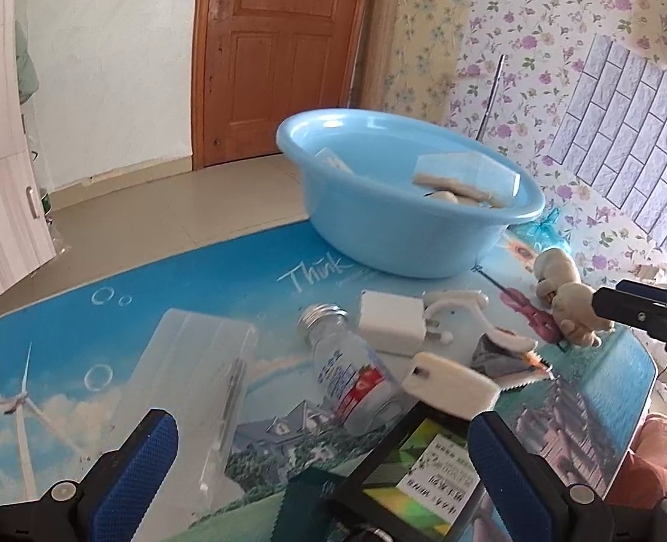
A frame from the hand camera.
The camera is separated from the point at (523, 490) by 7 centimetres.
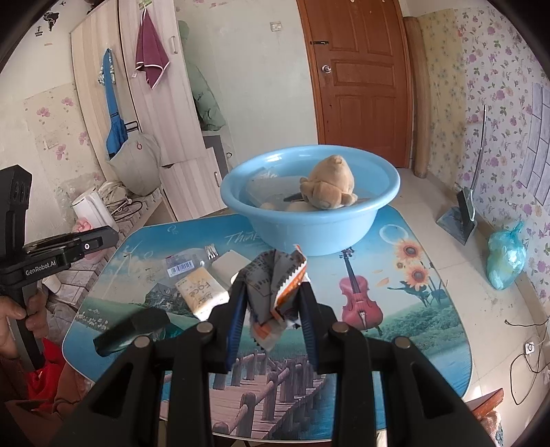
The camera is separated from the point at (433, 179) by 134 centimetres.
